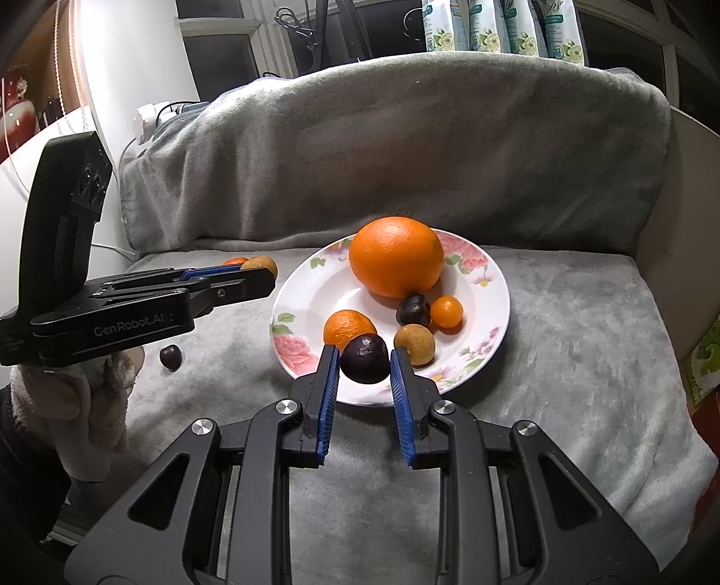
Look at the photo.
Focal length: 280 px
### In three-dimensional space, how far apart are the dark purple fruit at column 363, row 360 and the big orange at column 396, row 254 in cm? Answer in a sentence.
Measured in 3D, the distance from the dark purple fruit at column 363, row 360 to the big orange at column 396, row 254 is 9.8 centimetres.

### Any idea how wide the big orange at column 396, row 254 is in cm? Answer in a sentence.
To fit around the big orange at column 396, row 254, the fingers should spread 7.3 centimetres.

